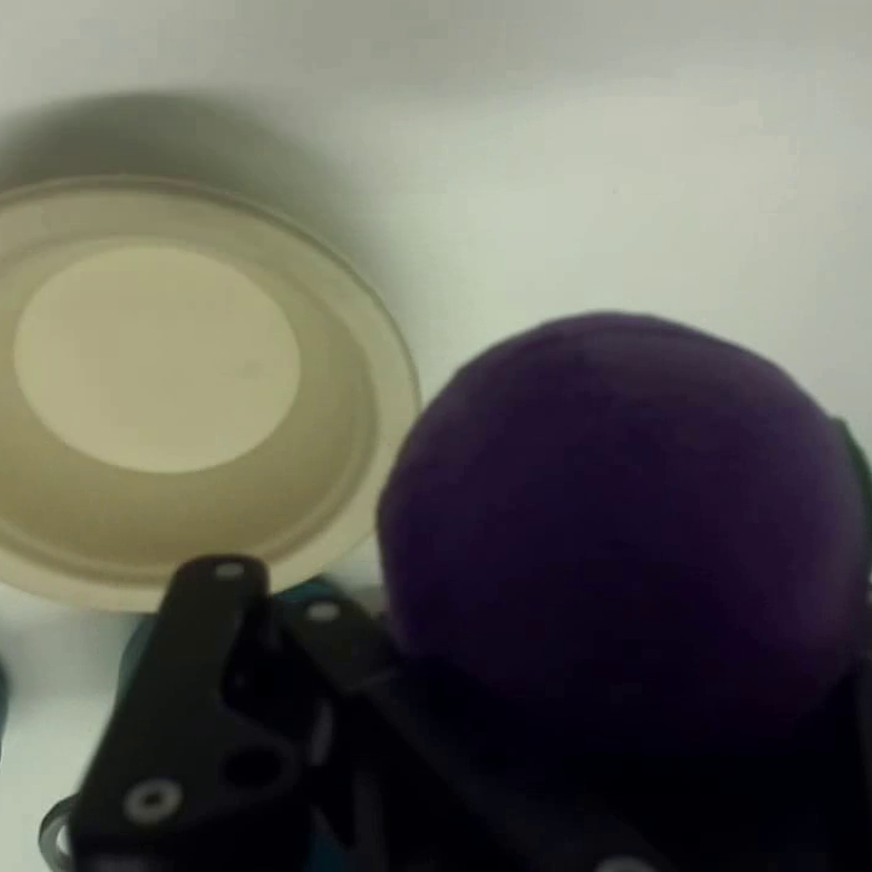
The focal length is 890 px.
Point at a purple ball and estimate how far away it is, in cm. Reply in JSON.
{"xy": [626, 485], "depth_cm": 9.4}
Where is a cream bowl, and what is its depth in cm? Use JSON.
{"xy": [149, 376], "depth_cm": 29.0}
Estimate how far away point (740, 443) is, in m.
0.096
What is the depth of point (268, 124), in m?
0.243
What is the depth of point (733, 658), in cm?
9.1
